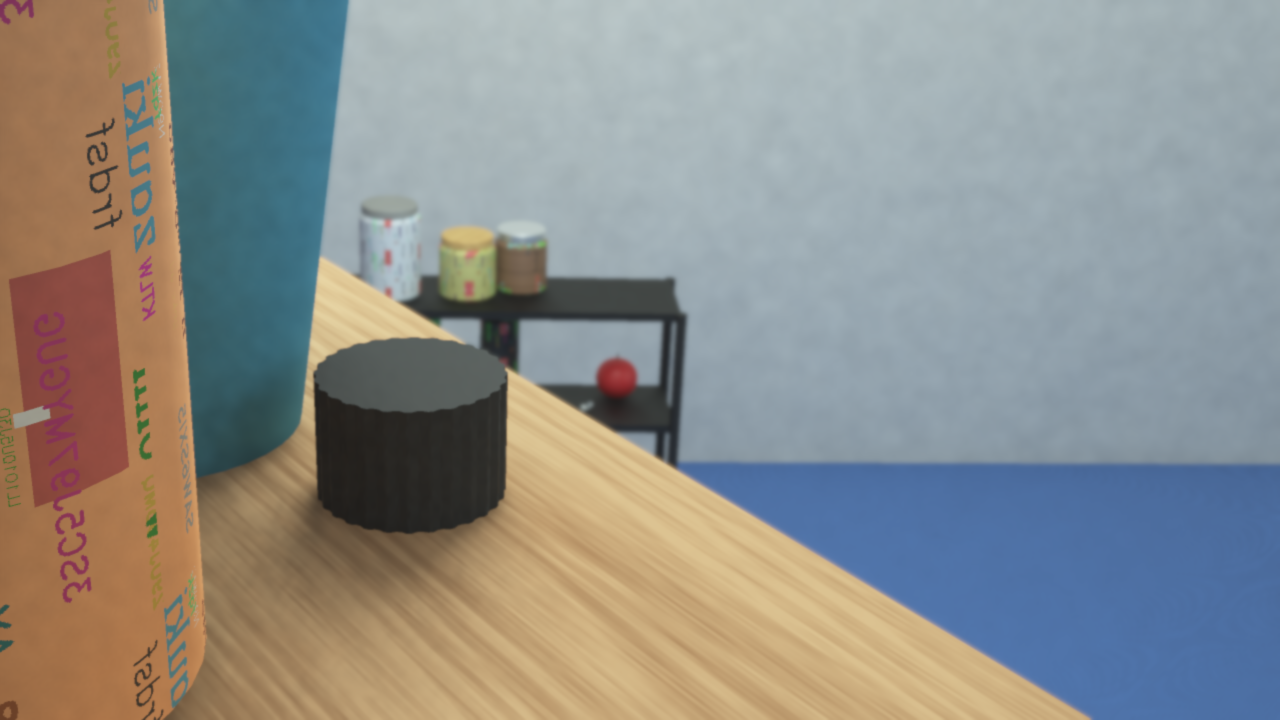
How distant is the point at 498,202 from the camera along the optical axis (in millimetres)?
3248

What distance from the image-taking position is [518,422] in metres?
0.337

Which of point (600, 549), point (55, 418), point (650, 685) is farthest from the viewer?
point (600, 549)

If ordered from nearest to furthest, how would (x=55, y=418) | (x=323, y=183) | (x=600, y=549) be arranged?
(x=55, y=418) → (x=600, y=549) → (x=323, y=183)

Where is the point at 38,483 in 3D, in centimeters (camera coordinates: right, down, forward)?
(-7.5, 1.5, 19.2)

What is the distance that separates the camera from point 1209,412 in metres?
3.601

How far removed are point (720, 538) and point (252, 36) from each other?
125mm

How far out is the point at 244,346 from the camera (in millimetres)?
298

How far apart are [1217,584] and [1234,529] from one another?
27.1 cm

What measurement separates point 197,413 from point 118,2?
4.96 inches

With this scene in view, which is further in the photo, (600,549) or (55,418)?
(600,549)

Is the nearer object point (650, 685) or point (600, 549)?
point (650, 685)

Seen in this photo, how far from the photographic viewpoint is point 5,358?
7.25 inches

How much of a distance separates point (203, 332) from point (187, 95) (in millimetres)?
47

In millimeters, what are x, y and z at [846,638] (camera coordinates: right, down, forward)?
(35, 48, 263)

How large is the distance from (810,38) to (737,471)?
3.214 ft

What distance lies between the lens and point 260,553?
27.9cm

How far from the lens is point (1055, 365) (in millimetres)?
3517

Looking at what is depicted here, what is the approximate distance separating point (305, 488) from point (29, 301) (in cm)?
12.4

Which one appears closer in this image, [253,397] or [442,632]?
[442,632]

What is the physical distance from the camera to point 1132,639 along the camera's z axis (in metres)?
2.917

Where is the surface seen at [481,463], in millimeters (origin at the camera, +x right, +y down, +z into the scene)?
(-30, 20, 291)

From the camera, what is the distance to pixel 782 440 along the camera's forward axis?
3527 millimetres
